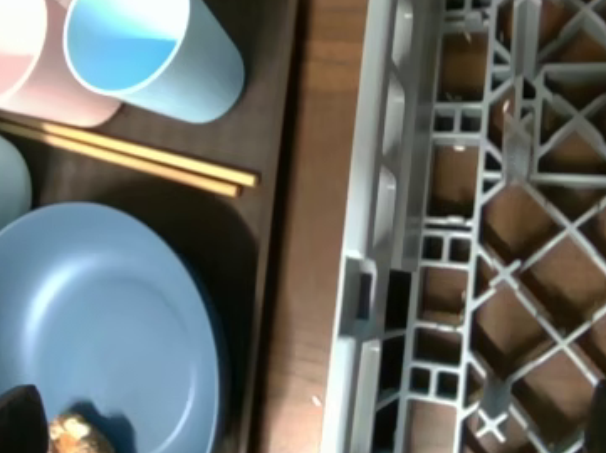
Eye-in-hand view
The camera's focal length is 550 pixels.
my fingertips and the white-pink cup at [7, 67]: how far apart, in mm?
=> 346 mm
